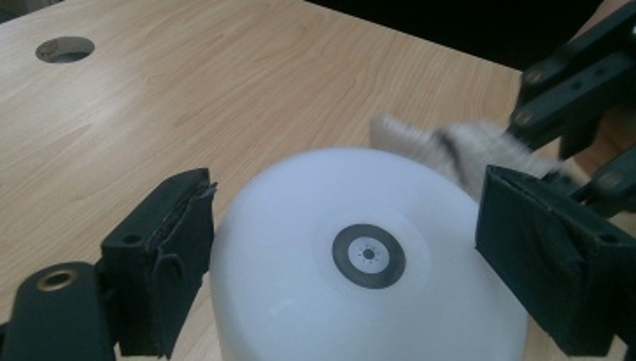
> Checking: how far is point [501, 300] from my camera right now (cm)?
about 8.4 cm
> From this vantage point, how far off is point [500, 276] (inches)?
about 3.3 in
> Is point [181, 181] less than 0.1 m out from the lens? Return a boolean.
true
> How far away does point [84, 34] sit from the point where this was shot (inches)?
about 14.4 in
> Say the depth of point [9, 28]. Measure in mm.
about 358 mm
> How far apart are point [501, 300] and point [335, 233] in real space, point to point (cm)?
about 3.9 cm
